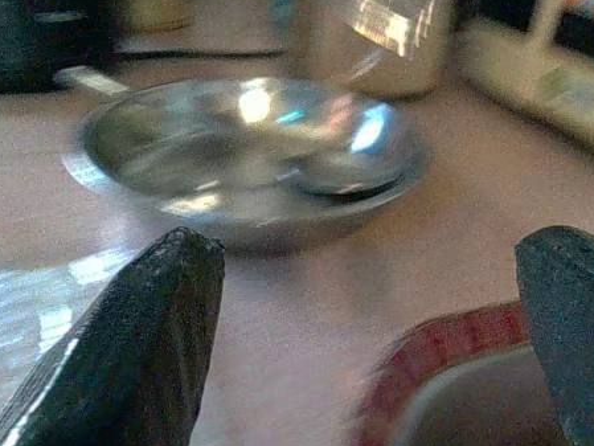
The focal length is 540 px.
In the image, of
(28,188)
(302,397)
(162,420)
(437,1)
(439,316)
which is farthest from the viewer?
(437,1)

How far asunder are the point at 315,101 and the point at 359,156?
0.054m

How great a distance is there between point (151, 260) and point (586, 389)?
0.068 metres

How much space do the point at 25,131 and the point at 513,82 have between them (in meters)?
0.350

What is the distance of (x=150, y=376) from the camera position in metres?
0.066

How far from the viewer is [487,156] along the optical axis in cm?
35.2

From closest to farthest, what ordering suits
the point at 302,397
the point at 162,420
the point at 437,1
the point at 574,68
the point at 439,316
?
the point at 162,420 → the point at 302,397 → the point at 439,316 → the point at 574,68 → the point at 437,1

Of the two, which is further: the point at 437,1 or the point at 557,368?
the point at 437,1

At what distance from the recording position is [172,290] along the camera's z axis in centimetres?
7.6

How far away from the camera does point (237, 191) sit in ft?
0.953

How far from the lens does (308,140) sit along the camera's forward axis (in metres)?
0.320

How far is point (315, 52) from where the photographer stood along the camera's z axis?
39.7cm

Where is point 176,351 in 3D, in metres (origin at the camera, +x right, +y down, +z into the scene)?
(-0.017, 0.018, 0.076)

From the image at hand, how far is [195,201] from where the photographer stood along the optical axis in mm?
280

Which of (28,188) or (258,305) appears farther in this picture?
(28,188)

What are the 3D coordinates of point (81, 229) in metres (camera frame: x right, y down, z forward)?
(-0.104, 0.003, 0.260)

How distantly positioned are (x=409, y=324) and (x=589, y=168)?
0.214 m

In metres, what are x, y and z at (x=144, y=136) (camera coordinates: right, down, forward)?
(-0.088, -0.050, 0.309)

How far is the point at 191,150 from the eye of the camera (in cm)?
31.4

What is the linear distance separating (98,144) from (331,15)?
0.198 m

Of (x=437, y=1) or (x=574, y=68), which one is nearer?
(x=574, y=68)

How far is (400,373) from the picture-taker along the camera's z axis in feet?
0.635
